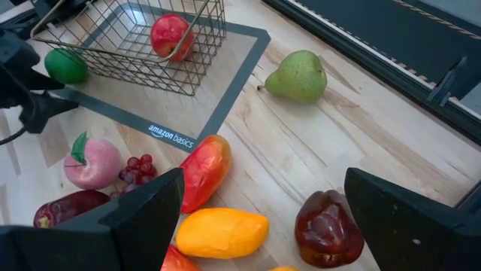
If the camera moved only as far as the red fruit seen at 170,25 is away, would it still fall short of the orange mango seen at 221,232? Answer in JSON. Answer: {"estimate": "no"}
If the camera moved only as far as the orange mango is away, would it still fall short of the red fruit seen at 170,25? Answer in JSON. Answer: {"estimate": "yes"}
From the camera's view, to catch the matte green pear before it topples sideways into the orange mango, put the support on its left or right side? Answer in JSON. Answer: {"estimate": "left"}
